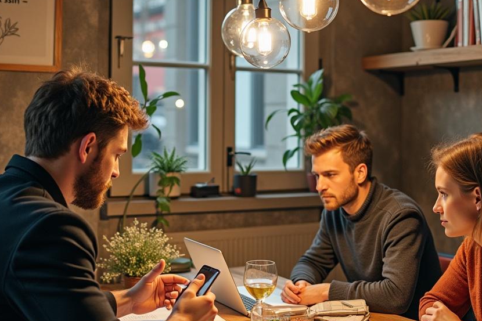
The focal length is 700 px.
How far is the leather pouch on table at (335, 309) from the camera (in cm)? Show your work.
Edges: (309, 310), (368, 307)
Actual size ≈ 17.6 cm
Size in pixels = √((368 - 309)² + (310 - 307)²) = 59 px
Depth = focal length · actual size / size in pixels = 700 · 17.6 / 59 = 208.8 cm
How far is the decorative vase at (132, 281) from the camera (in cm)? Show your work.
Edges: (123, 279), (141, 279)
Actual size ≈ 6.5 cm
Size in pixels = 141 - 123 = 18 px
Depth = focal length · actual size / size in pixels = 700 · 6.5 / 18 = 252.8 cm
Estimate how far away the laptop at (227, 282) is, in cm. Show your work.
Edges: (183, 239), (280, 303)
Actual size ≈ 36.6 cm
Size in pixels = √((280 - 183)² + (303 - 239)²) = 116 px
Depth = focal length · actual size / size in pixels = 700 · 36.6 / 116 = 220.9 cm
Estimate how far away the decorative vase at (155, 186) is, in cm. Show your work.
Edges: (145, 185), (180, 185)
Actual size ≈ 18.3 cm
Size in pixels = 180 - 145 = 35 px
Depth = focal length · actual size / size in pixels = 700 · 18.3 / 35 = 366.0 cm
